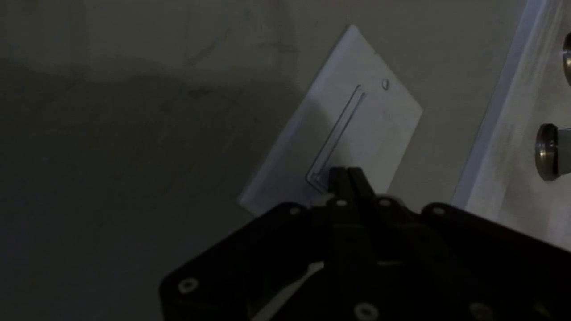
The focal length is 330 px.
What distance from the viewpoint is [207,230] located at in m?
0.150

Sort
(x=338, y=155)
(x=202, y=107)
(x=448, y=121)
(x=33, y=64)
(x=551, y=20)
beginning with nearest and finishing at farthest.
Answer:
(x=33, y=64), (x=202, y=107), (x=338, y=155), (x=448, y=121), (x=551, y=20)

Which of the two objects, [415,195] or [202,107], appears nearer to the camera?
[202,107]

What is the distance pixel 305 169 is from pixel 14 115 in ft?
0.408

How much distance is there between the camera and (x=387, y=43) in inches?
8.38

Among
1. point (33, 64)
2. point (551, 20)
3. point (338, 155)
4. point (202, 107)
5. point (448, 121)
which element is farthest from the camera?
point (551, 20)

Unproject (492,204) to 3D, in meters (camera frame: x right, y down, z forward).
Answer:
(0.169, 0.035, 0.269)

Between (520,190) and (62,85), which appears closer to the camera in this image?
(62,85)

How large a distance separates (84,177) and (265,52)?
0.100 metres

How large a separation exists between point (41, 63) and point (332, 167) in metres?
0.138

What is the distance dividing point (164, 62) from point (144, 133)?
0.033 m

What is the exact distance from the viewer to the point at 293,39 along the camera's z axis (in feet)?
0.578

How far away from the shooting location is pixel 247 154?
161 mm

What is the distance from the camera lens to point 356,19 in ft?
0.655

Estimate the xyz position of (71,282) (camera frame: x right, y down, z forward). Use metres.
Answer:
(-0.081, 0.045, 0.123)

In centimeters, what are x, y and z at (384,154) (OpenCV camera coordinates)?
(6.1, -0.5, 20.7)

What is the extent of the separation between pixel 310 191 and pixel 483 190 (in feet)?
0.534

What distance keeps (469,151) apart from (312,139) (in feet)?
0.504

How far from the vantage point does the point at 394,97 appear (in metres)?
0.214

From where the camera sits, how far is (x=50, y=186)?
0.398 ft

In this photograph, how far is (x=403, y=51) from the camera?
22.1 cm

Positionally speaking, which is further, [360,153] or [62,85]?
[360,153]

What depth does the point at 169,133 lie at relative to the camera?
0.469 ft
